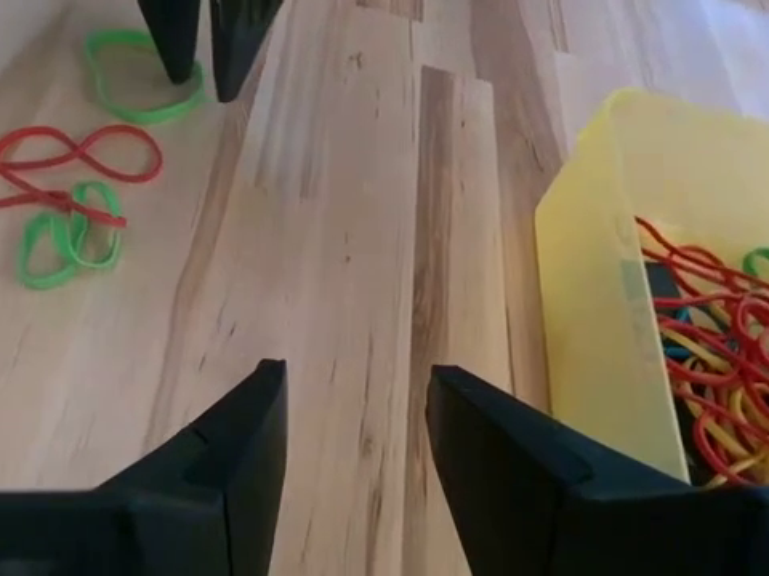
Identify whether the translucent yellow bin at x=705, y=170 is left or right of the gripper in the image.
Right.
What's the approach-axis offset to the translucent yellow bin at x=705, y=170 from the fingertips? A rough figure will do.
Approx. 16 centimeters.
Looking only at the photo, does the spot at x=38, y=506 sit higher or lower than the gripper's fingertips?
Lower.
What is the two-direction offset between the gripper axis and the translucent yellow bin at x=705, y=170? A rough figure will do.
Right 18 centimeters; up 2 centimeters.
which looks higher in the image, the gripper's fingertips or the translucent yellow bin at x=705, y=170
The translucent yellow bin at x=705, y=170.
